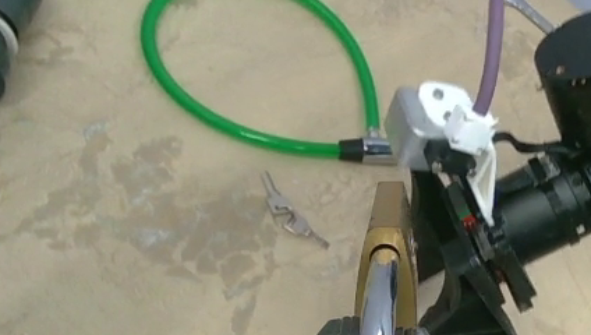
Input: Quick one: depth of the point at <453, 69>?
Output: 24.5 inches.
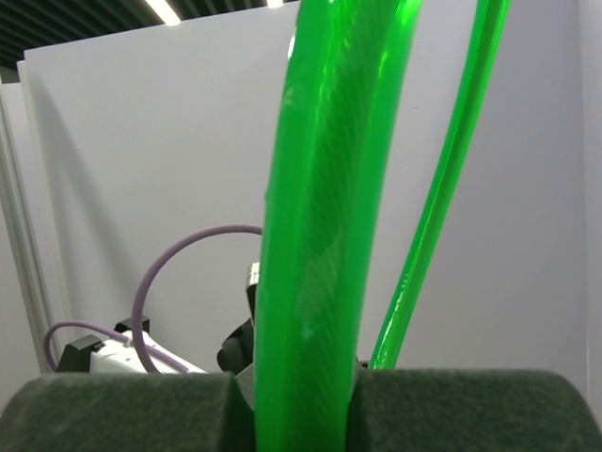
Input: Quick one: depth of the point at <13, 253>?
Output: 29.7 inches.
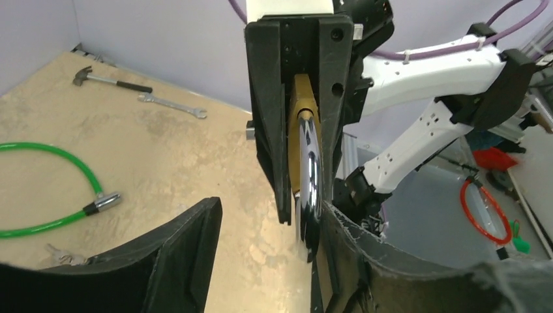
Input: Quick one: depth of the point at <110, 126>?
Output: 24.3 inches.
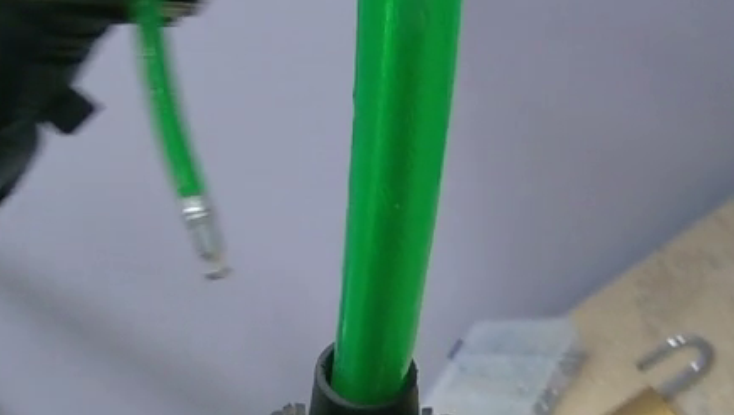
Input: Quick one: depth of the point at <14, 161>?
Output: 15.6 inches.
